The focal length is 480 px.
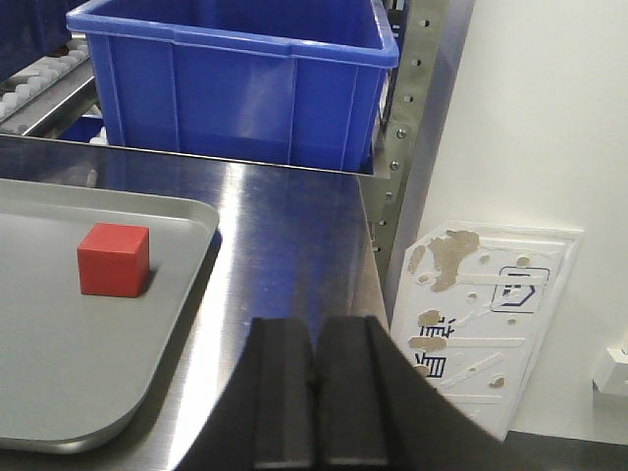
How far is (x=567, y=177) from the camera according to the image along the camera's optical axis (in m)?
0.825

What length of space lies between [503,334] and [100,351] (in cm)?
84.3

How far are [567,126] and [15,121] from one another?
0.801m

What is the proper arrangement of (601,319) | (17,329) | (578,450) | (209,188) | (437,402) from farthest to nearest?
(578,450)
(601,319)
(209,188)
(17,329)
(437,402)

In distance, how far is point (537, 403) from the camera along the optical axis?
3.474ft

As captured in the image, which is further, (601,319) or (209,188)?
(601,319)

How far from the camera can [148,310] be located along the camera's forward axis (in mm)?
310

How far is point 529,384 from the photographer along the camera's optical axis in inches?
40.66

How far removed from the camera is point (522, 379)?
0.999m

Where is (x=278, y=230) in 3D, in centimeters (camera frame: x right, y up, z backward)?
(-3.2, -1.0, -43.3)

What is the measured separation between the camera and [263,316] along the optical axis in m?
0.326

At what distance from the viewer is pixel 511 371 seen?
38.87 inches

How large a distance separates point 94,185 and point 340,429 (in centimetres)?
45.9

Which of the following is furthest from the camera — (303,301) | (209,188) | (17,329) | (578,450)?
(578,450)

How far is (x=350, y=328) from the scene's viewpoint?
0.347 ft

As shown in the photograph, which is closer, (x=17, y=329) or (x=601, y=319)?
(x=17, y=329)

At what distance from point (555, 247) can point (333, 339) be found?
89.1 cm

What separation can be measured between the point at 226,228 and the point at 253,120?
7.28 inches

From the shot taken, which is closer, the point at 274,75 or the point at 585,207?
the point at 274,75

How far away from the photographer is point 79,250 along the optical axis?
0.298m

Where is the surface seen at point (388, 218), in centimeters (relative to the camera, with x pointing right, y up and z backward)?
(11.9, 0.1, -77.5)

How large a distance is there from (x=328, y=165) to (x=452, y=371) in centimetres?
58.6

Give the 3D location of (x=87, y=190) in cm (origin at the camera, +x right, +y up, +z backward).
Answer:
(-19.2, 2.4, -41.5)
